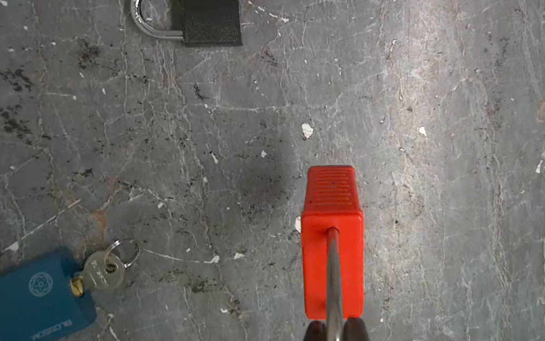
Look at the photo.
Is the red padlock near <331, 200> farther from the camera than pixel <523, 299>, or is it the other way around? Pixel <523, 299>
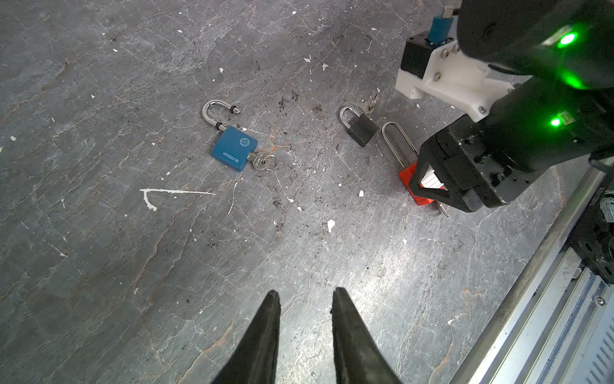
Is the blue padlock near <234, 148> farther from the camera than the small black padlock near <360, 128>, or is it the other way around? The small black padlock
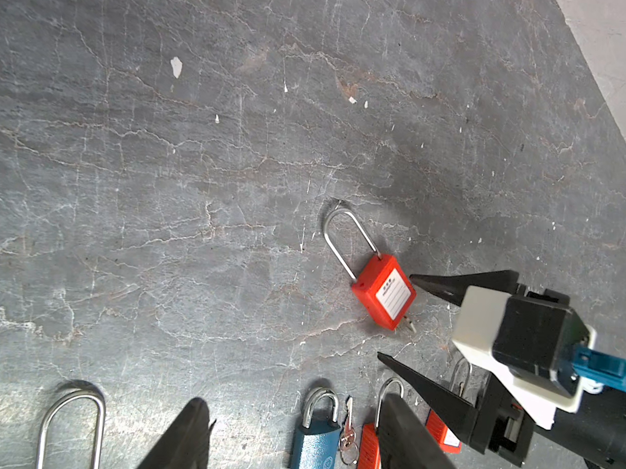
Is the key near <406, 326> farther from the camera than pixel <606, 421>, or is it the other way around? The key near <406, 326>
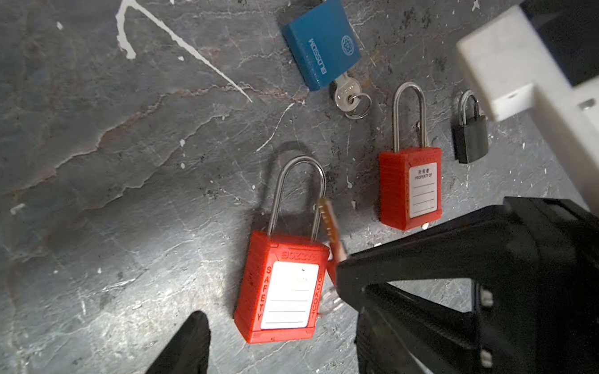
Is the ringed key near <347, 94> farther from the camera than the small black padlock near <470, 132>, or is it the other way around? The small black padlock
